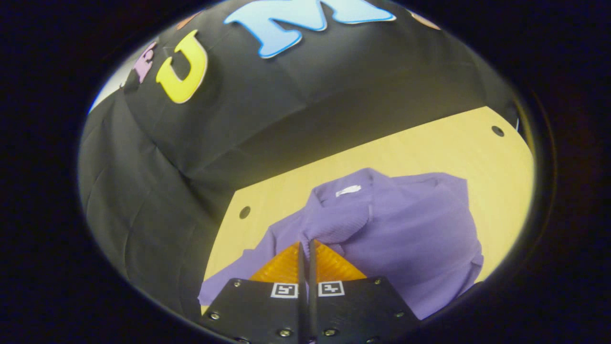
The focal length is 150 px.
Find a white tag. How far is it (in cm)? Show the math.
Location: (348, 190)
Opposite edges: (335, 194), (361, 186)
Span in pixels = √((361 - 335)² + (194 - 186)²) = 27 px
Physical span ≈ 6.1 cm
Depth = focal length × physical span / span in pixels = 150 × 6.1 / 27 = 33.9 cm
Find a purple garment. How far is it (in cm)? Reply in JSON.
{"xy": [410, 239], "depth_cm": 17.2}
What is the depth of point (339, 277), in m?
0.076
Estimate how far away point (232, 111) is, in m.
0.379
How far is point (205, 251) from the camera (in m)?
0.847
